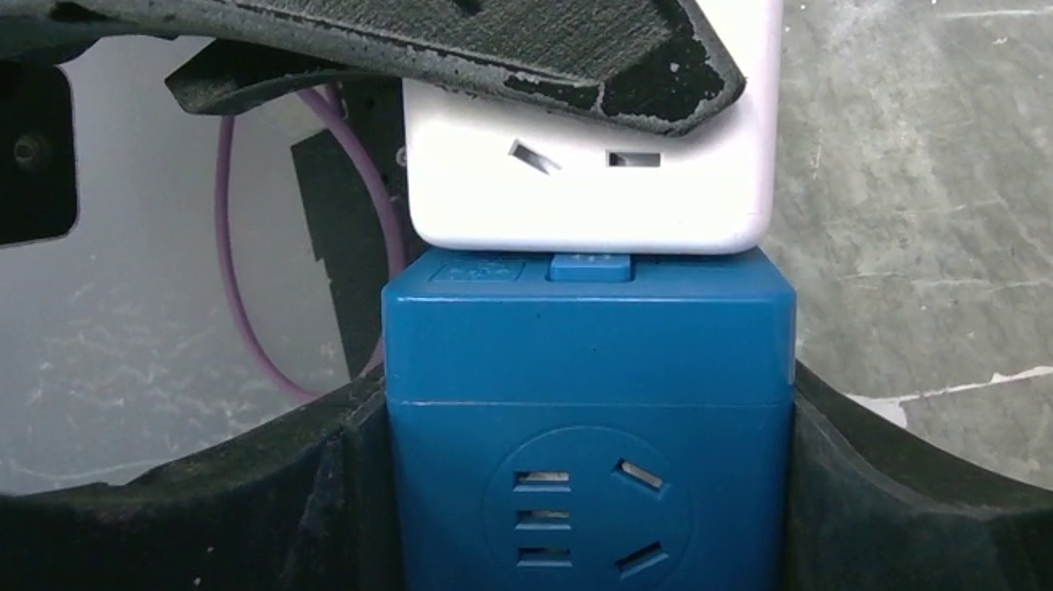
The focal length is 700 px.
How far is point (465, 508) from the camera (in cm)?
9.9
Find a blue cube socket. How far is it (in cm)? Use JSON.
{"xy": [593, 369], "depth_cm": 9.6}
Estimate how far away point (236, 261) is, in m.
0.39
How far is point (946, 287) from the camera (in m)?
0.27
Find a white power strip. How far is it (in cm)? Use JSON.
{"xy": [532, 180], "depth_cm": 10.1}
